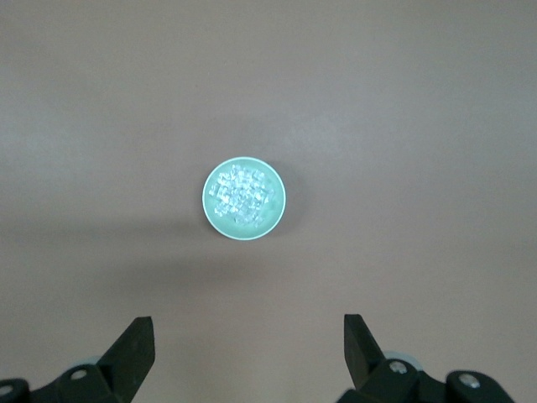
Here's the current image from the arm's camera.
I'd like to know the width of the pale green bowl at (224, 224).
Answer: It measures about 13.7 cm.
